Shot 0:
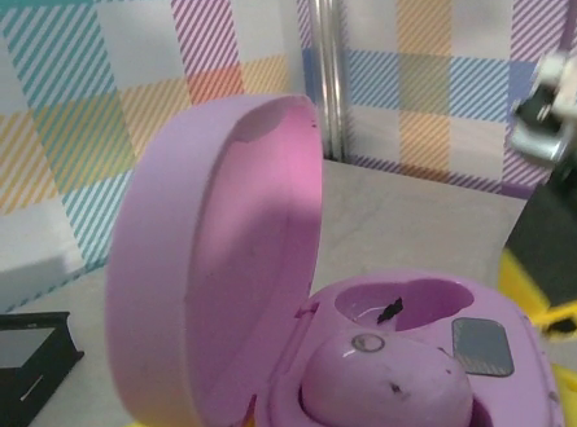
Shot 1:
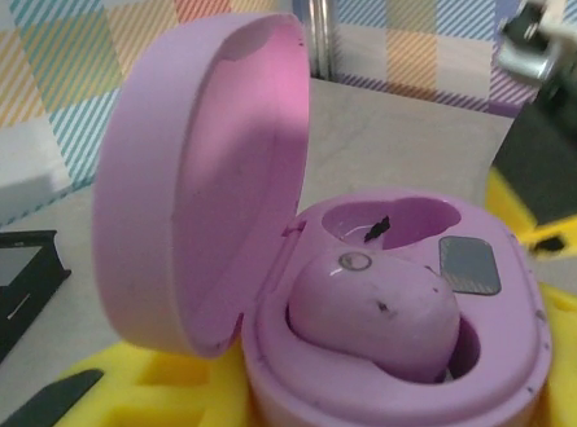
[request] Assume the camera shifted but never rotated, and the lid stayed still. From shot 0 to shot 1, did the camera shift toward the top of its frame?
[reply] No.
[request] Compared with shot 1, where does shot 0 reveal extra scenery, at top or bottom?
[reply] Top.
